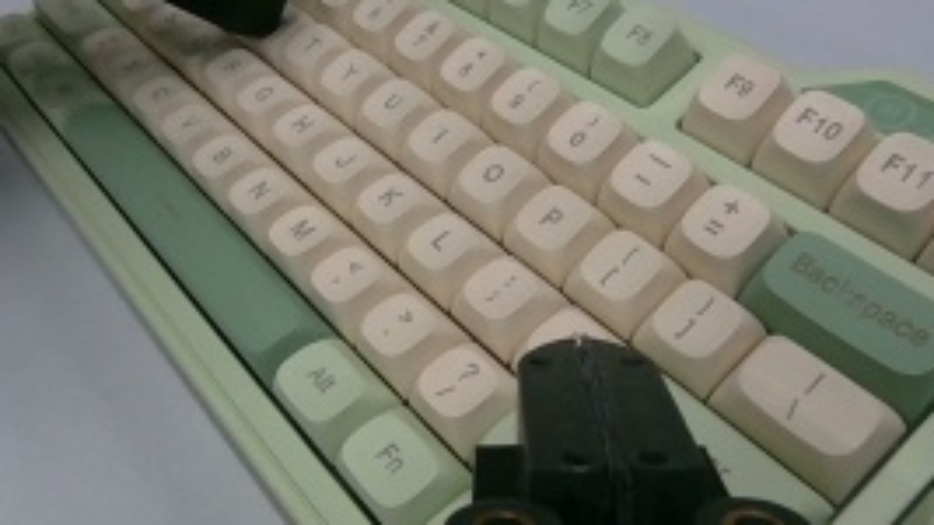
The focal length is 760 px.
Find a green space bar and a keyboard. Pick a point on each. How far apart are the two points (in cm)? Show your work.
Green space bar: pixel (271, 323), depth: about 15.8 cm
Keyboard: pixel (407, 187), depth: about 17.0 cm
Difference in the image plane: about 4.1 cm
Depth difference = 17.0 - 15.8 = 1.2 cm
Total distance = sqrt(difference in the image plane^2 + depth difference^2) = sqrt(4.1^2 + 1.2^2) = 4.3 cm
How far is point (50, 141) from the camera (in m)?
0.21
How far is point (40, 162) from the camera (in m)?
0.21
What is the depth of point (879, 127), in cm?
15.3
